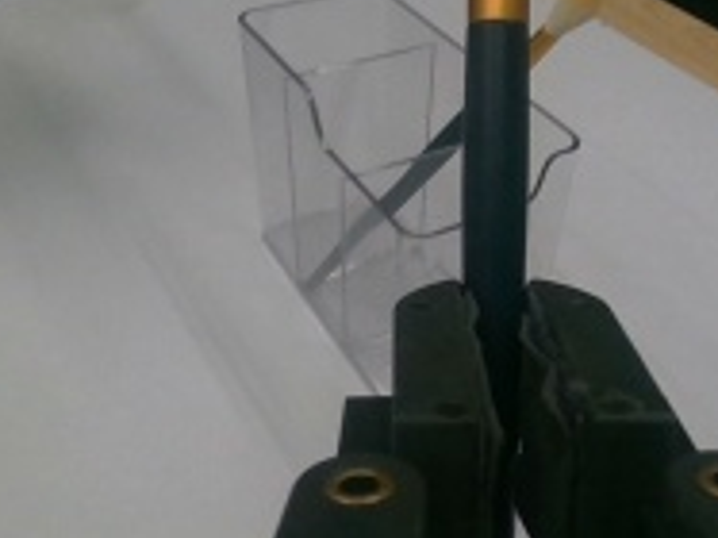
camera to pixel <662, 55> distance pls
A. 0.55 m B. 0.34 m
A
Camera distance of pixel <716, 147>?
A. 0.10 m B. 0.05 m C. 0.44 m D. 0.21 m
C
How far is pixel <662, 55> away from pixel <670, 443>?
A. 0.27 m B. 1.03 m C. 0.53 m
C
